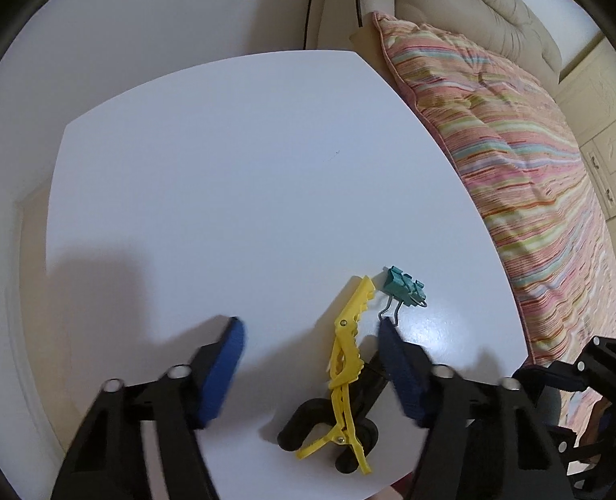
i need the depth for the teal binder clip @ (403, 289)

13.3 centimetres

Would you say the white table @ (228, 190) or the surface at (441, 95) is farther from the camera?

The surface at (441, 95)

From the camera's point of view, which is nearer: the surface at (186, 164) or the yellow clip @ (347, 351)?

The yellow clip @ (347, 351)

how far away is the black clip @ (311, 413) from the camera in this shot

10.1 centimetres

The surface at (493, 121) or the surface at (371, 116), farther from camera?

The surface at (493, 121)

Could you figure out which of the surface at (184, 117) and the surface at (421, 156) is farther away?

The surface at (421, 156)

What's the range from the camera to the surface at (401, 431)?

11.5 centimetres

